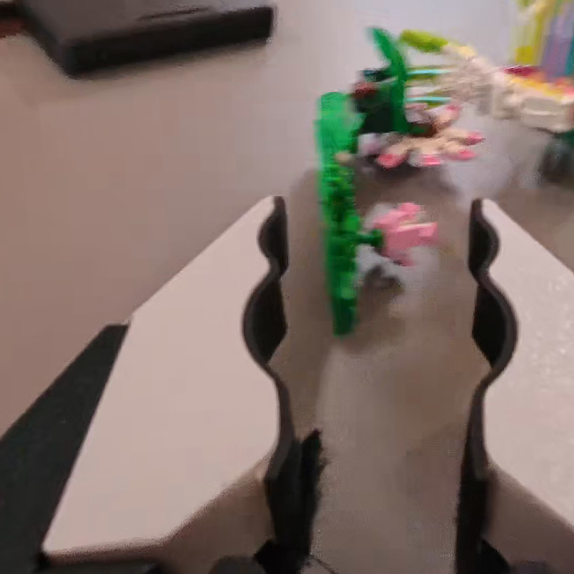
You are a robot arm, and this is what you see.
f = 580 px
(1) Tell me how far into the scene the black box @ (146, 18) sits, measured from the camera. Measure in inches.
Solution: The black box @ (146, 18) sits about 12.4 in away.
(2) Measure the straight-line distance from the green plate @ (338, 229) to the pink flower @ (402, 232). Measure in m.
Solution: 0.055 m or so.
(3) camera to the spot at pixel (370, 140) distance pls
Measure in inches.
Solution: Estimated at 12.3 in.
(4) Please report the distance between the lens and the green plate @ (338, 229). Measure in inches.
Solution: 7.3 in or so.
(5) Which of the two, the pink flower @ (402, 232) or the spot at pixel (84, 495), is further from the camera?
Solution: The pink flower @ (402, 232) sits farther back.
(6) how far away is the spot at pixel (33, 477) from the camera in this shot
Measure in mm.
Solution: The depth is 76 mm.
